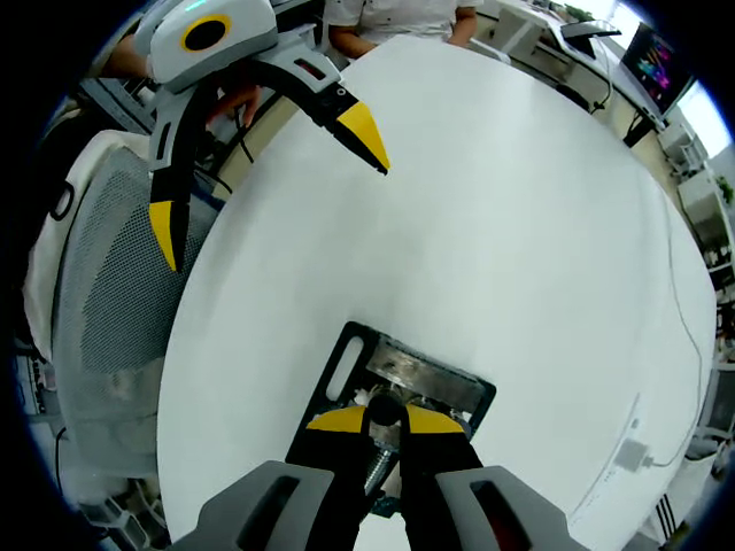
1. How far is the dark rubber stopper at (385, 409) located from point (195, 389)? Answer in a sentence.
The direct distance between the dark rubber stopper at (385, 409) and point (195, 389) works out to 21.0 cm.
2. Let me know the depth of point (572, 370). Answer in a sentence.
From the lens, point (572, 370) is about 17.5 cm away.
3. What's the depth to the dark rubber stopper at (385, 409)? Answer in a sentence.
The dark rubber stopper at (385, 409) sits 11.3 cm from the camera.
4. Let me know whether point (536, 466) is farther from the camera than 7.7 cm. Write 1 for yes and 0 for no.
1
